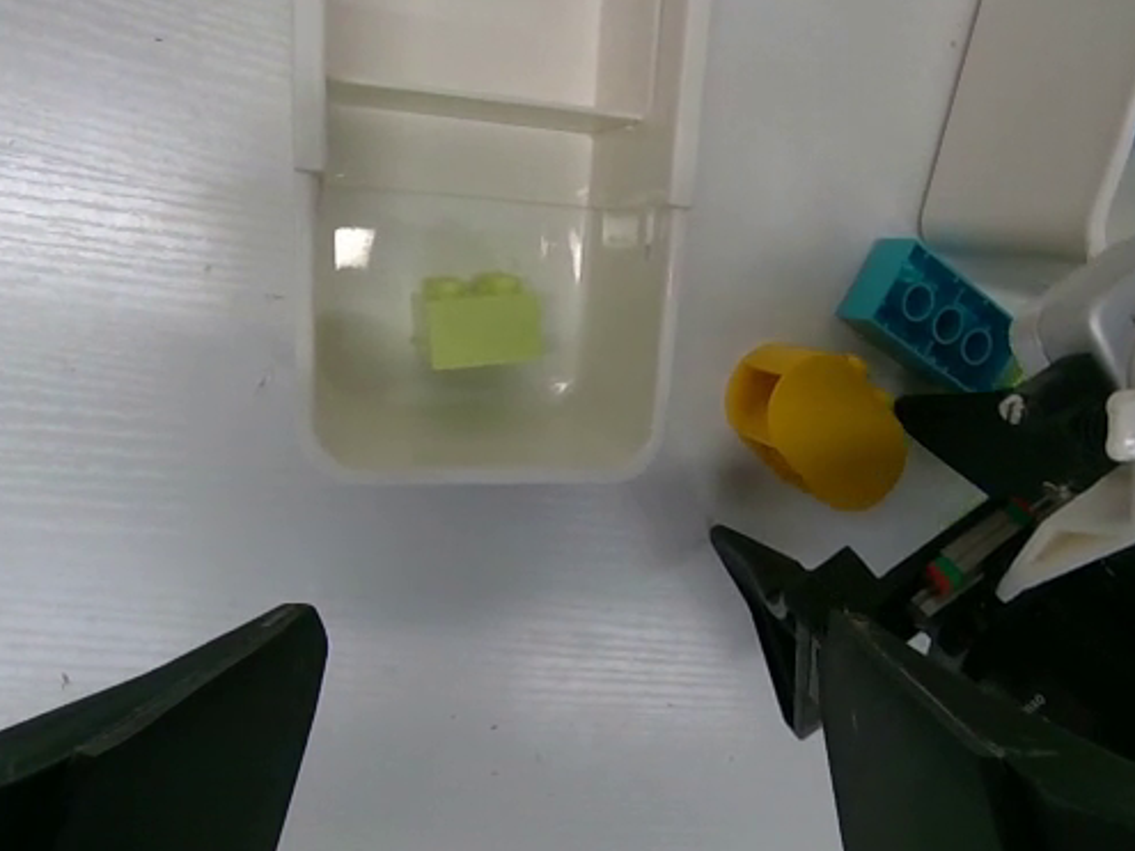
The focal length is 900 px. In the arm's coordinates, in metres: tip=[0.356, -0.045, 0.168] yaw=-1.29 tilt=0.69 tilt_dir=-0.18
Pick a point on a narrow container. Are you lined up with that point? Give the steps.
Narrow container: at (489, 455)
Going straight down, the gripper lands at: (444, 497)
Error right in the image ≈ 0.015 m
Error up in the image ≈ 0.008 m
Image right, in the arm's axes = (cos(yaw), sin(yaw)) = (cos(-1.29), sin(-1.29)) = (0.277, -0.961)
Image up, in the arm's axes = (-sin(yaw), cos(yaw)) = (0.961, 0.277)
Move = error right * image right + error up * image up = 0.015 * (0.277, -0.961) + 0.008 * (0.961, 0.277) = (0.012, -0.012) m
Target = tip + move = (0.356, -0.045) + (0.012, -0.012) = (0.368, -0.057) m
Distance to move = sqrt(0.012^2 + (-0.012)^2) = 0.017 m
Lined up (within 0.02 m)? 0.017 < 0.02, so yes
